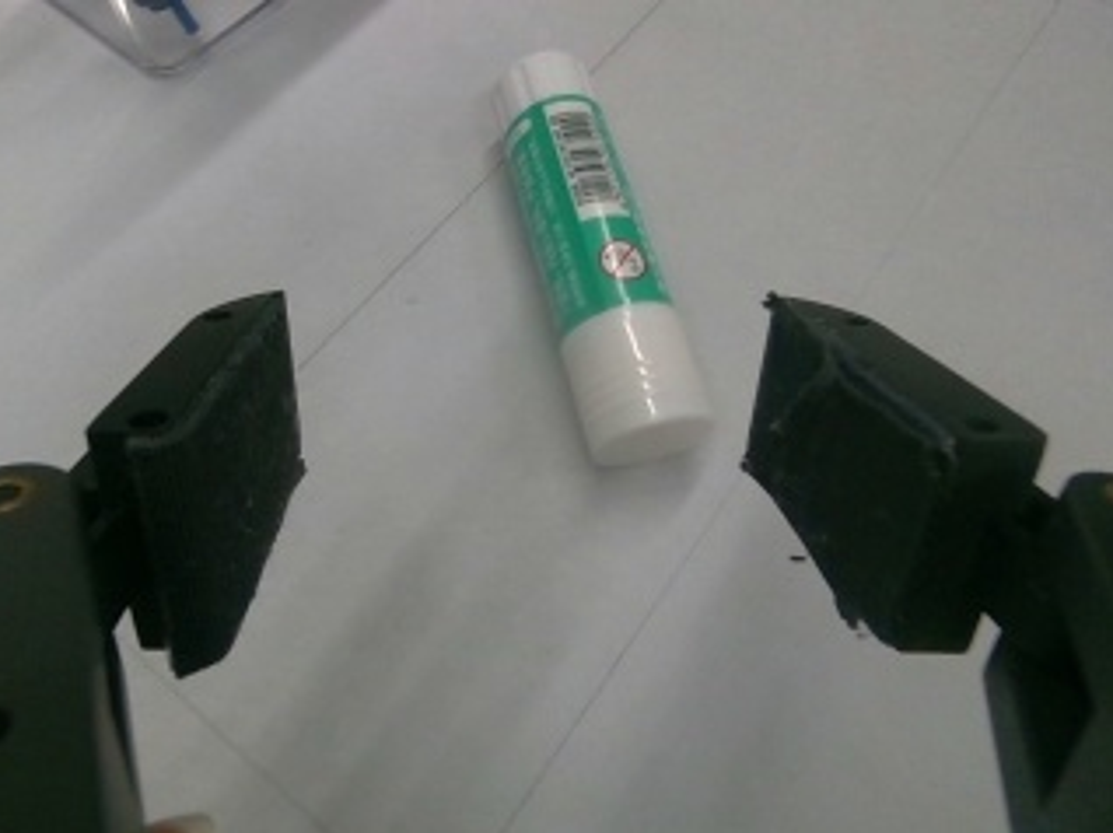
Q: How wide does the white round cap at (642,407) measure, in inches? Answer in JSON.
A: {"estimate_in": 1.0}
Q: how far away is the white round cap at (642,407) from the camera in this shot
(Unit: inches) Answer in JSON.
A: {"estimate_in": 5.7}
